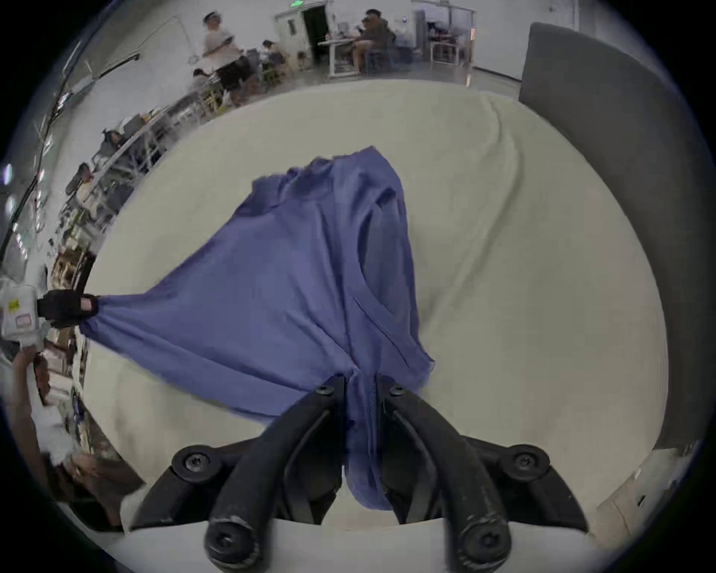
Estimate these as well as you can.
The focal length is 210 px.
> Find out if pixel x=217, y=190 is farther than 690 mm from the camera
no
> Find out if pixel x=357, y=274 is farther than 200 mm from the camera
yes
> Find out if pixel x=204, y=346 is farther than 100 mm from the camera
yes
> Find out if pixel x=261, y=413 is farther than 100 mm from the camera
yes
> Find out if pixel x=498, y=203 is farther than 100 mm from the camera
yes
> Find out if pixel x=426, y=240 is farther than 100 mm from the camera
yes
